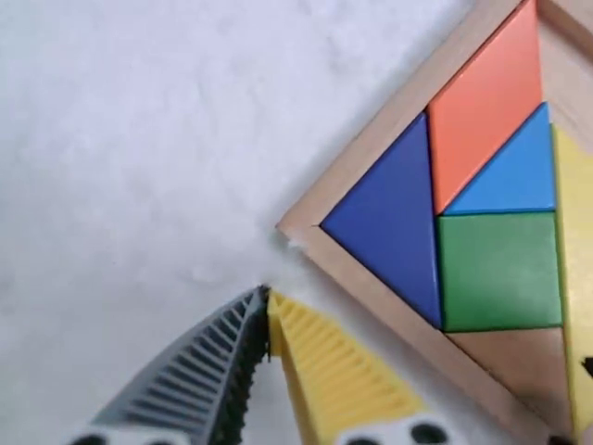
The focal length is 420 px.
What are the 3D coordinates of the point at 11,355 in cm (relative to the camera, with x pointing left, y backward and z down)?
(9.7, -14.2, 4.4)

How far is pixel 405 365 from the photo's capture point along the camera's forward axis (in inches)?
5.37

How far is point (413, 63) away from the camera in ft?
0.455

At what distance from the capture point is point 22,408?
0.462 feet

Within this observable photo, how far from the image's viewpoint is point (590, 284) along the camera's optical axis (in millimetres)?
132

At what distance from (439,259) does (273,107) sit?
0.242 ft

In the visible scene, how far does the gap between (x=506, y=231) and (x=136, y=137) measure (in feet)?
0.412

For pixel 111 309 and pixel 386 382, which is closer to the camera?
pixel 386 382

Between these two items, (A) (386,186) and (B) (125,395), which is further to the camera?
(A) (386,186)

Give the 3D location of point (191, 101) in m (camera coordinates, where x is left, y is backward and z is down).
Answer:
(0.036, -0.143, -0.042)

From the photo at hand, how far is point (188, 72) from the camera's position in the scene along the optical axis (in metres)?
0.144

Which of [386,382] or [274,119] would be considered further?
[274,119]

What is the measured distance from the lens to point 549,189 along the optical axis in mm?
133

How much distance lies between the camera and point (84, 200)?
0.143m

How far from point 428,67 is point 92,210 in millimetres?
122

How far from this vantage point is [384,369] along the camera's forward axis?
9.5cm

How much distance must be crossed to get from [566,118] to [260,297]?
0.114 meters

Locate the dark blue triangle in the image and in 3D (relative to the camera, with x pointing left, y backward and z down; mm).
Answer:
[389,223], at (-30, -135, 0)
